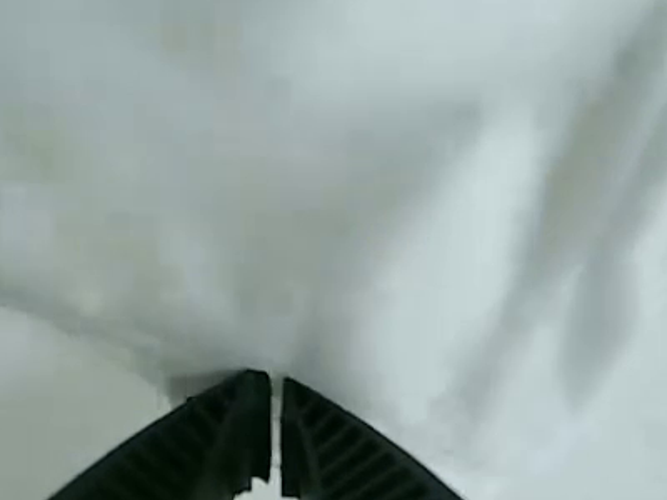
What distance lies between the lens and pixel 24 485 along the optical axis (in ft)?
0.505

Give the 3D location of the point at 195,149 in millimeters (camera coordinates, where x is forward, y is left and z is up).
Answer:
(141, 26, 19)

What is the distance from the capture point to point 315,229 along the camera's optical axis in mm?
146

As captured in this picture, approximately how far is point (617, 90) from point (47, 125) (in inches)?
4.15

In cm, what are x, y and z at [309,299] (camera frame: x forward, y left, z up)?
(14.8, 0.5, -1.0)

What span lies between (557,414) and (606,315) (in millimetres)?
23

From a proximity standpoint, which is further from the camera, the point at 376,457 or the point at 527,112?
the point at 527,112

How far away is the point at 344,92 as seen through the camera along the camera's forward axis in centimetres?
14.1

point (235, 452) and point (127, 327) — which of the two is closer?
point (235, 452)

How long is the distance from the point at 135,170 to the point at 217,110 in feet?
0.063

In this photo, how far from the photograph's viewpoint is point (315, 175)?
0.143 m

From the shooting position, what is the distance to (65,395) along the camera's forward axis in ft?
0.493

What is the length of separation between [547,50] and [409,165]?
0.032m

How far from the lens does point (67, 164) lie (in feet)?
0.461

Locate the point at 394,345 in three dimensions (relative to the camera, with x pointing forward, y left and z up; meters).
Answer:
(0.151, -0.012, -0.019)

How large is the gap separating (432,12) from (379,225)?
40 mm

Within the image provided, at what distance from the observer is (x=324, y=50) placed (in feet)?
0.456

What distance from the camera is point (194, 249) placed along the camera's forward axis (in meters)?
0.145

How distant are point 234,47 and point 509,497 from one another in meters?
0.107

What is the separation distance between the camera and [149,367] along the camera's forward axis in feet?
0.492

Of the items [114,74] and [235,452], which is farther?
[114,74]
